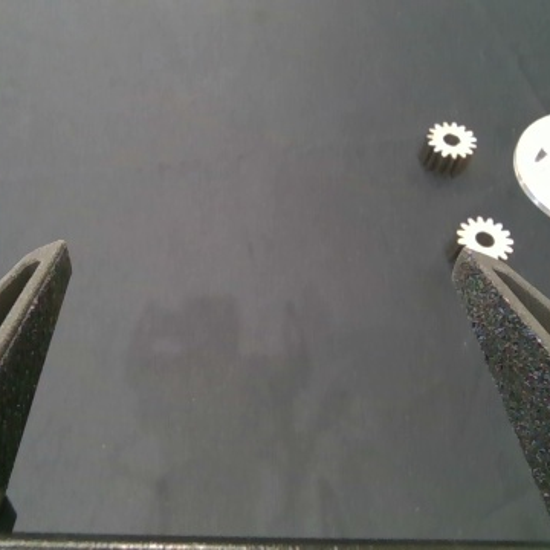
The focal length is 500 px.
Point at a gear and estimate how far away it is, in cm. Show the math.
Location: (451, 139)
Edge pixels: (440, 171), (456, 125)
Size in the image = √((456 - 440)² + (171 - 125)²) = 49 px
True size ≈ 4.2 cm
Depth = focal length × true size / size in the image = 500 × 4.2 / 49 = 42.9 cm
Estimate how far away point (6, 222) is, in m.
0.423
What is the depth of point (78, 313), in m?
0.383
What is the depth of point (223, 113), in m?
0.478
